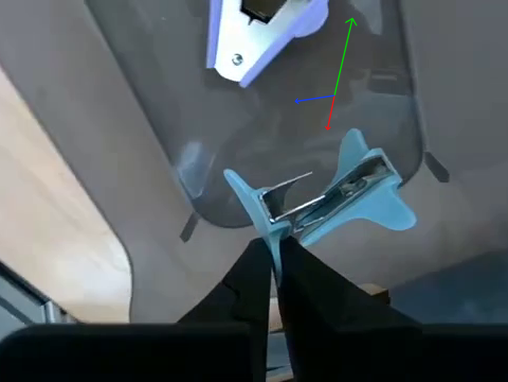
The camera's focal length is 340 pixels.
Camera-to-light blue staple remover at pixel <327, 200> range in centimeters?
11.3
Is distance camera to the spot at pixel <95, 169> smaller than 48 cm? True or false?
True.
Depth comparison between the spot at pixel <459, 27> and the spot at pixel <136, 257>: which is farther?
spot at pixel <136, 257>
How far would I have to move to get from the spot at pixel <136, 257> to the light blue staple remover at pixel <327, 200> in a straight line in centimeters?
15.7
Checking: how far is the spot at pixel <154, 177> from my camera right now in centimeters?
19.0
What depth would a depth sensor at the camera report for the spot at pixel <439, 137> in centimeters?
15.7
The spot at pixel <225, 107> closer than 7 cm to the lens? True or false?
False.
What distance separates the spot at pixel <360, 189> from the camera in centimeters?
10.9
